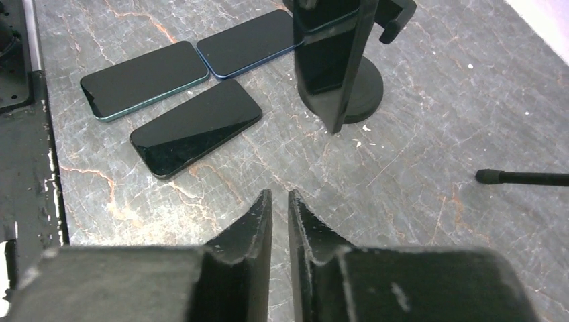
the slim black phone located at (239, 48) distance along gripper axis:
29 centimetres
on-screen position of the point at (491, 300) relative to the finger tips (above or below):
Below
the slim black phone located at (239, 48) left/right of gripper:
Left
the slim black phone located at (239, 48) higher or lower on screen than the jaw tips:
Higher
